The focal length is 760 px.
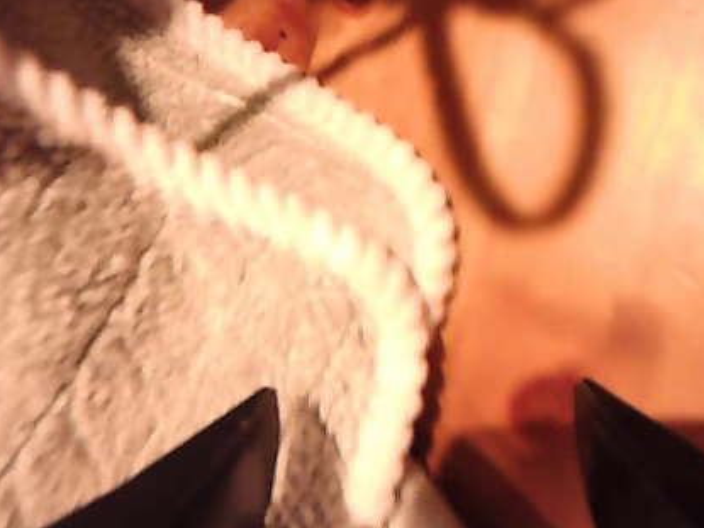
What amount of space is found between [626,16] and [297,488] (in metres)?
0.110

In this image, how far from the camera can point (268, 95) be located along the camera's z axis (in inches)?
6.66

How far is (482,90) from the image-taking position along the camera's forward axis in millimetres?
152

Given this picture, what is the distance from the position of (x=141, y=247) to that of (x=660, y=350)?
0.382 feet

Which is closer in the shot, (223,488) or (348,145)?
(223,488)

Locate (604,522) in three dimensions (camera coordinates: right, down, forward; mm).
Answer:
(38, 39, 115)

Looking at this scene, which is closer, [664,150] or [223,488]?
[223,488]

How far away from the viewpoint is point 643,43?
0.137m

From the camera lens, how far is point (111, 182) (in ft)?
0.599

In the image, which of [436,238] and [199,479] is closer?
[199,479]

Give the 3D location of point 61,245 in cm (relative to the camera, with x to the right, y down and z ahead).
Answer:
(-6.7, -0.4, 18.3)

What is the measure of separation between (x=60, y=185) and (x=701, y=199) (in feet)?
0.455

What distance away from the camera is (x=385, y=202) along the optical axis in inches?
6.20

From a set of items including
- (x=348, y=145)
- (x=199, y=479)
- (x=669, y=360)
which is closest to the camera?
(x=199, y=479)

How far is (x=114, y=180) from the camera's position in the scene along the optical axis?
0.599ft

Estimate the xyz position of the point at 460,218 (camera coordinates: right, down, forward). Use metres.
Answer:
(0.022, -0.009, 0.152)

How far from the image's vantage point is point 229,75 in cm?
17.3

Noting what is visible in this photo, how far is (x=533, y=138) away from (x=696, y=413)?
58 mm

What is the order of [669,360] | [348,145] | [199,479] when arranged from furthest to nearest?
[348,145] > [669,360] > [199,479]

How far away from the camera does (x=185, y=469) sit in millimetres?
103

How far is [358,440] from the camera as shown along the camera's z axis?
14.8 centimetres

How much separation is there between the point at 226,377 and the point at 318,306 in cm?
2.9
